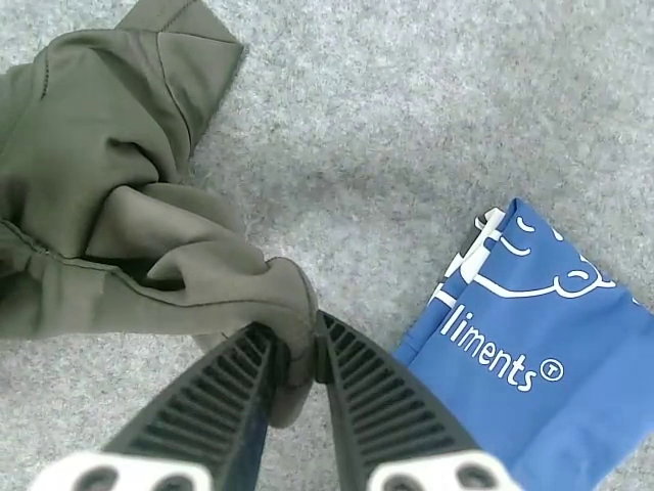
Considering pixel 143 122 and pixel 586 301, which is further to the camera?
pixel 586 301

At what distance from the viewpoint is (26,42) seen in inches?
9.54

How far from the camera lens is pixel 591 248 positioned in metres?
0.297

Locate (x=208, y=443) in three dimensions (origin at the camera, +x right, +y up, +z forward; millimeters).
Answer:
(-23, -35, 83)

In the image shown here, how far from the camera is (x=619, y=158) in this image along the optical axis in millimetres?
294

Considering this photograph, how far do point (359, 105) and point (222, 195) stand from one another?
0.095m

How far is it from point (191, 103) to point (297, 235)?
0.091 meters

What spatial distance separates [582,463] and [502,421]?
5.4cm

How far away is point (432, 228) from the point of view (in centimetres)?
28.1

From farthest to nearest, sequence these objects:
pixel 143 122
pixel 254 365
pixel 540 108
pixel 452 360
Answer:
pixel 540 108 > pixel 452 360 > pixel 143 122 > pixel 254 365

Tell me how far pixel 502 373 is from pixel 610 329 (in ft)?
0.216

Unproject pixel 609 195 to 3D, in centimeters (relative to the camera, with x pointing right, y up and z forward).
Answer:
(17.4, 3.2, 29.5)

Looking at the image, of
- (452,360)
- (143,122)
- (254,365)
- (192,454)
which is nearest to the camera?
(192,454)

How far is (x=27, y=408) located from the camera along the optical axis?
260 mm

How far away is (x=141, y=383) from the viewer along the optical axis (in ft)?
0.877

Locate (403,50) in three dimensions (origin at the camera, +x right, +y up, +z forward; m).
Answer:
(0.038, 0.113, 0.268)

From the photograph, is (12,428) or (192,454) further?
(12,428)

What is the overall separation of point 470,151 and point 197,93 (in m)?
0.159

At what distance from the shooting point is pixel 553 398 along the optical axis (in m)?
0.264

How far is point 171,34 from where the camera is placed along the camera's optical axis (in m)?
0.234

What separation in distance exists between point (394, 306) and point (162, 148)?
158 mm

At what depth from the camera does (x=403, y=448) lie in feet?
0.273

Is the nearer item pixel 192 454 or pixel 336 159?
pixel 192 454
